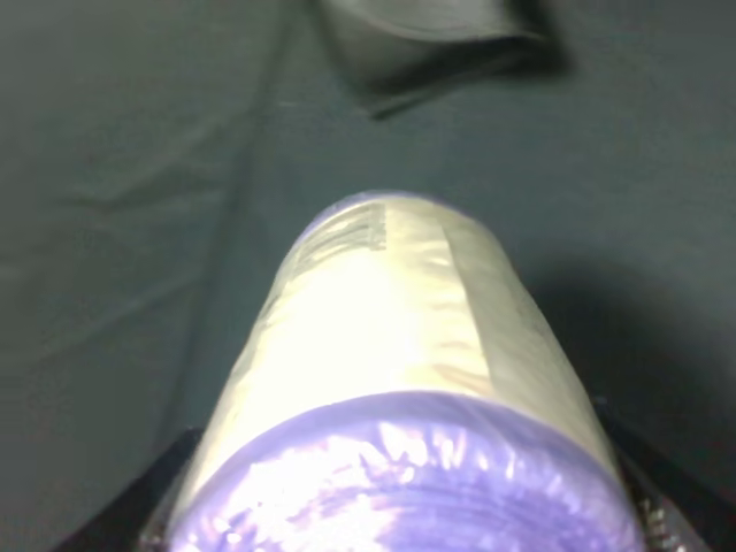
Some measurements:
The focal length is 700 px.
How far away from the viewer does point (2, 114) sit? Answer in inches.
12.2 inches.
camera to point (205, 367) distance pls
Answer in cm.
31.9 centimeters.
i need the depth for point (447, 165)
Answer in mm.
286 millimeters.
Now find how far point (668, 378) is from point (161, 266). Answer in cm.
22.1 centimeters.
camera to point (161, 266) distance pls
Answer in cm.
31.3 centimeters.
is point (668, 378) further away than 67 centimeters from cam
No.
